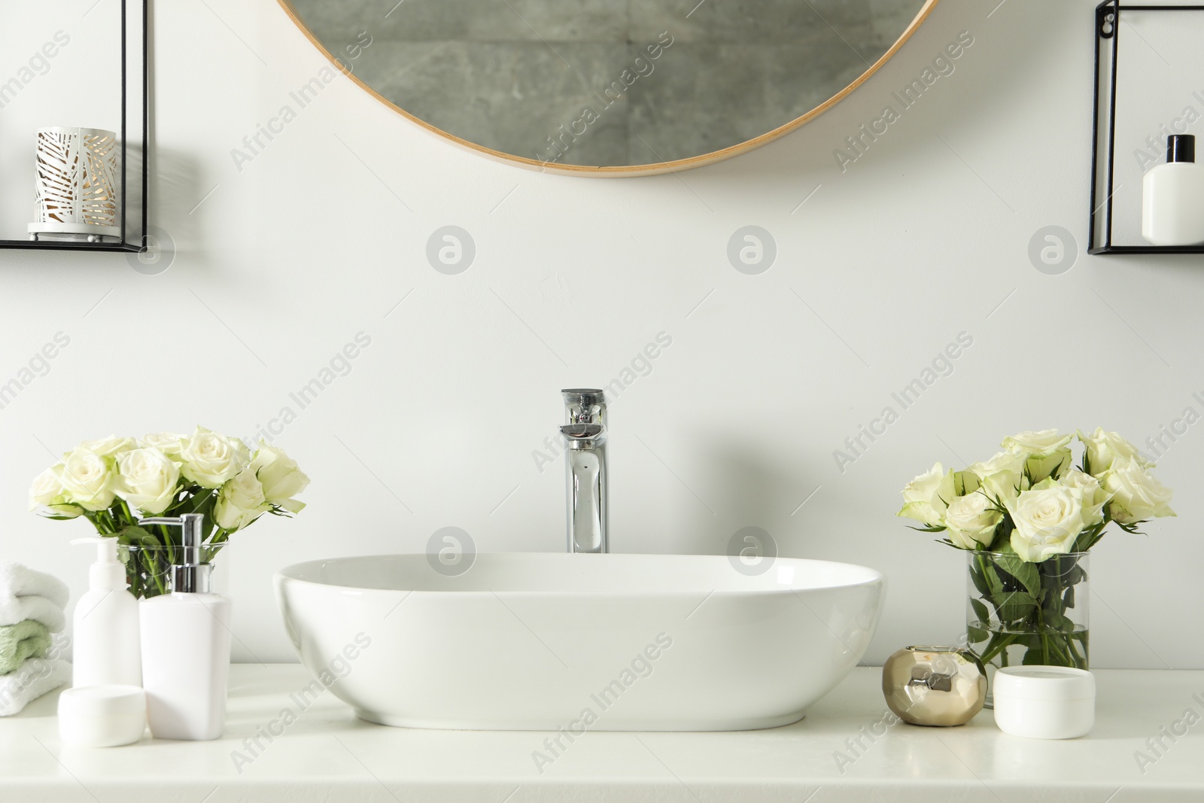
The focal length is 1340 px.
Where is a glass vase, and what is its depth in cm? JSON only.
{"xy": [1027, 610], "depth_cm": 112.6}
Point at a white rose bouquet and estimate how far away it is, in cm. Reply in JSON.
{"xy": [166, 491], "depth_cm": 108.1}
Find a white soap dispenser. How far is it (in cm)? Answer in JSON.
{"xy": [186, 646], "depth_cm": 101.4}
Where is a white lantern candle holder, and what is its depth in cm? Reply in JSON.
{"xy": [76, 184], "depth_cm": 128.8}
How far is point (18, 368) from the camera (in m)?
1.352
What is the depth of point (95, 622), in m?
1.053
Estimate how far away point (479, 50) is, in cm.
133.7
